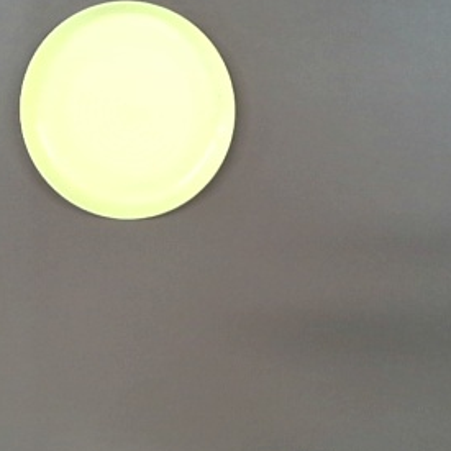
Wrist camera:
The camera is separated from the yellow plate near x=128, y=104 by 56 centimeters.
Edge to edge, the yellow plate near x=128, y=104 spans 18 centimeters.
